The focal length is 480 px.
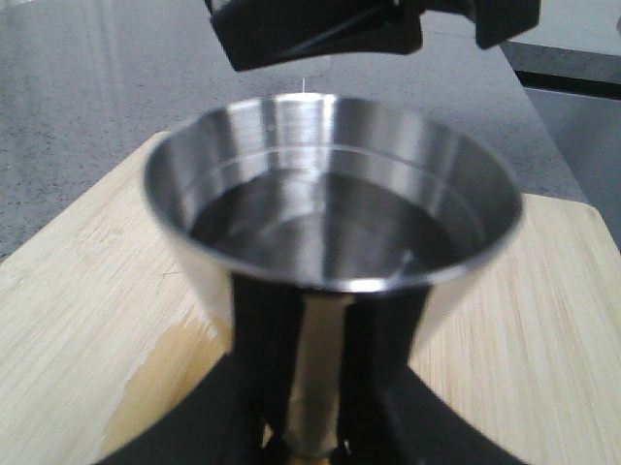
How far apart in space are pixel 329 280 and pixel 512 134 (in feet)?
1.187

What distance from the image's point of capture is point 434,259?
0.093 m

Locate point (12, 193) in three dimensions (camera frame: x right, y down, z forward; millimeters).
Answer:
(-172, -11, 278)

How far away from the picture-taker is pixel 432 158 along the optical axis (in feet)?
0.290

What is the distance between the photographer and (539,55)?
27.50 inches

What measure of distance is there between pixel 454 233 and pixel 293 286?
0.048 metres

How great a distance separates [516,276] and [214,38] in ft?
1.534

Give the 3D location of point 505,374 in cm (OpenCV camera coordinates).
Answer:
(7.2, 6.0, 18.0)

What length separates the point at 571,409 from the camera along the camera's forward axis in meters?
0.169

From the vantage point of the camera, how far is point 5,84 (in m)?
0.404

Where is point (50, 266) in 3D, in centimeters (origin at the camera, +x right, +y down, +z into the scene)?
(-11.1, 2.3, 20.6)

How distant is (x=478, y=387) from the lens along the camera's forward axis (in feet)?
0.570

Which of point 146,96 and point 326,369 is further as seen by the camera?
point 146,96

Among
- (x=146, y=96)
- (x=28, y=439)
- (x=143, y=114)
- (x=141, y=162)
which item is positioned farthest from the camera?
(x=146, y=96)

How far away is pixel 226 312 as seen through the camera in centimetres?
6.4

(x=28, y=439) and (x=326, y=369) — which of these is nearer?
(x=326, y=369)

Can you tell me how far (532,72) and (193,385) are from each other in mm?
711

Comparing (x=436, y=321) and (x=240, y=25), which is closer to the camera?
(x=436, y=321)

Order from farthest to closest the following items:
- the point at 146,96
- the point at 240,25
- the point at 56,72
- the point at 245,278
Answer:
the point at 56,72 → the point at 146,96 → the point at 240,25 → the point at 245,278

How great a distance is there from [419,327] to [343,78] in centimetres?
45.8

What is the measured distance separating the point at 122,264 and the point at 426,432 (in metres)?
0.176

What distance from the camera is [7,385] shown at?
15.9 cm

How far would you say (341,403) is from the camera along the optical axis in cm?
7.6
